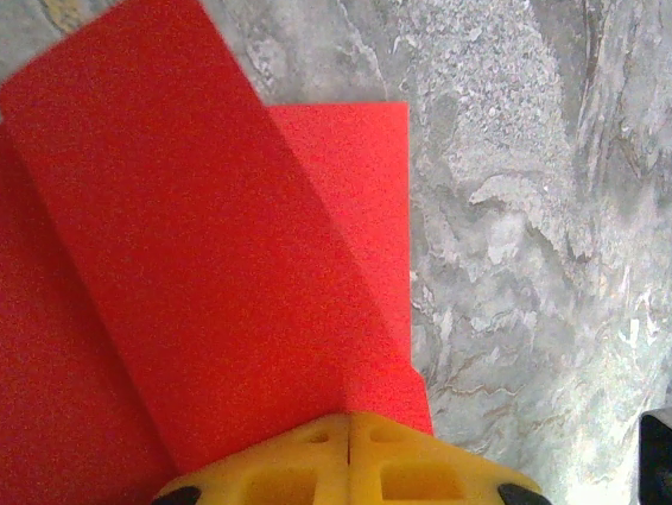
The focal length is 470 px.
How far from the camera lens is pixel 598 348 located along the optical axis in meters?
0.247

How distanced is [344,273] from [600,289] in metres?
0.200

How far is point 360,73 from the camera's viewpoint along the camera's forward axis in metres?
0.085

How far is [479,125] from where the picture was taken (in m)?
0.119

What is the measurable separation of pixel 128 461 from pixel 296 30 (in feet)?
0.225

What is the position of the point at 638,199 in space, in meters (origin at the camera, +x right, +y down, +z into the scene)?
(0.169, -0.030, 0.258)

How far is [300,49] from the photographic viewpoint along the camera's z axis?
0.246ft

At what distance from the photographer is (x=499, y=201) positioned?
0.437 ft

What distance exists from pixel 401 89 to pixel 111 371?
0.239 feet

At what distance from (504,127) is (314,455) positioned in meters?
0.101

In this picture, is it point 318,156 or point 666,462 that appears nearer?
point 318,156

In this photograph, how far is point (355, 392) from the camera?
0.088 m

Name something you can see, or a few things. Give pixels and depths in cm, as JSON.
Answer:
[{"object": "bright red thin paper sheet", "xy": [190, 298], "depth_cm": 6.4}]

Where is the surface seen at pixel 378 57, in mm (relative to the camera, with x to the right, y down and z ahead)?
(8, -37, 88)

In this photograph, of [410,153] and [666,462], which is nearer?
[410,153]

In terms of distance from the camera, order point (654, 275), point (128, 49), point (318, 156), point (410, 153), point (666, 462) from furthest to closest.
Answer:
point (654, 275)
point (666, 462)
point (410, 153)
point (318, 156)
point (128, 49)

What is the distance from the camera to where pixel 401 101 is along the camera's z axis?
0.095 m

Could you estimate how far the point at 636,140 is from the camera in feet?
0.772
